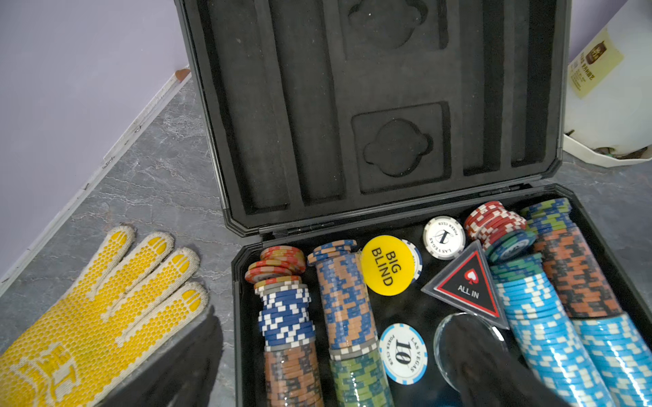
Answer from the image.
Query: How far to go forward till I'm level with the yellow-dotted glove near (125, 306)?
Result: 8.8 cm
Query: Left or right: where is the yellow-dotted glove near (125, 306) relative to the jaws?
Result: left
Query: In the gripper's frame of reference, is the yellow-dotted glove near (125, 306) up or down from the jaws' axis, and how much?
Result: 9.2 cm down
